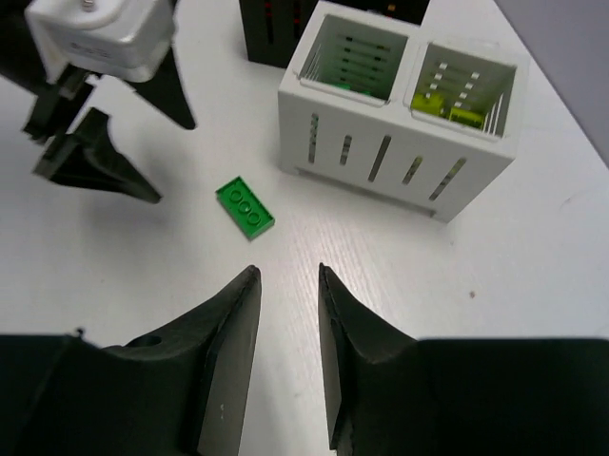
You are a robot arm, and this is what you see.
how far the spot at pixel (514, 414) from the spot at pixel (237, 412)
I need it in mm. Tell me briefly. Straight line: 92 mm.
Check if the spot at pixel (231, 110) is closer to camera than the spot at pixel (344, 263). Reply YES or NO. NO
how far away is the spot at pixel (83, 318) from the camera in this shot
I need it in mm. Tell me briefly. I'd say 354 mm.
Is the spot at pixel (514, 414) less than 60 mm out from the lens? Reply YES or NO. YES
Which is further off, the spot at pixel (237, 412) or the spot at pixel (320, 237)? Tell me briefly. The spot at pixel (320, 237) lies farther out.
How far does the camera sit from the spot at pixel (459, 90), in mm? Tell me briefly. The spot at pixel (459, 90) sits about 343 mm away.
